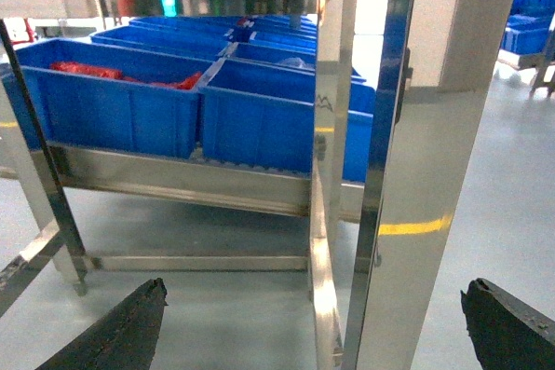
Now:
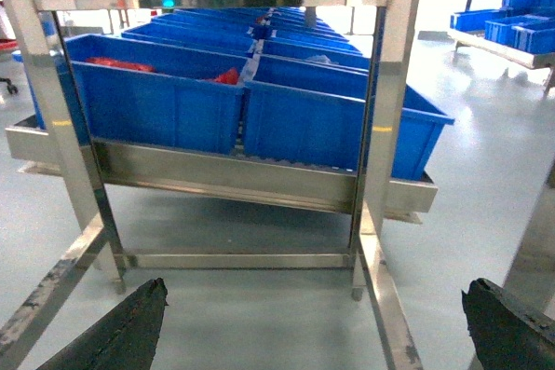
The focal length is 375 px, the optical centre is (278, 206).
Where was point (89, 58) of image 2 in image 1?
[54, 62]
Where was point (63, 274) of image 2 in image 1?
[12, 277]
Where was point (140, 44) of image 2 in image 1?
[104, 48]
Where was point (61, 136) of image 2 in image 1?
[11, 140]
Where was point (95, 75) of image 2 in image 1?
[51, 80]
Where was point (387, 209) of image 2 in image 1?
[344, 212]
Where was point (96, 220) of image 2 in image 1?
[52, 223]
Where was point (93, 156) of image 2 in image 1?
[48, 160]
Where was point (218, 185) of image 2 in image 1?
[176, 189]
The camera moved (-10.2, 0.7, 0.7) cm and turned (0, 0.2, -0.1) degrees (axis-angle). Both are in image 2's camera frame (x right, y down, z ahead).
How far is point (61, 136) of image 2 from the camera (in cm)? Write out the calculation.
In image 1: (11, 140)
Lens distortion: small
Corrected for the turn = (11, 140) rotated by (0, -0.2, 0.1) degrees = (9, 139)
Parallax in x = 9 - 61 = -52 px
Pixels from centre = 9 - 278 = -269 px
Depth = (focal length × move right - pixels from centre × move ahead) / parallax = (375 × (-10.2) - (-269) × 0.7) / (-52) = (-3825 - (-188.3)) / (-52) = -3636.7 / (-52) = 69.9 cm
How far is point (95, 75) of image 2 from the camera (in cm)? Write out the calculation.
In image 1: (51, 80)
Lens distortion: small
Corrected for the turn = (51, 80) rotated by (0, -0.2, 0.1) degrees = (49, 79)
Parallax in x = 49 - 95 = -46 px
Pixels from centre = 49 - 278 = -229 px
Depth = (focal length × move right - pixels from centre × move ahead) / parallax = (375 × (-10.2) - (-229) × 0.7) / (-46) = (-3825 - (-160.3)) / (-46) = -3664.7 / (-46) = 79.7 cm
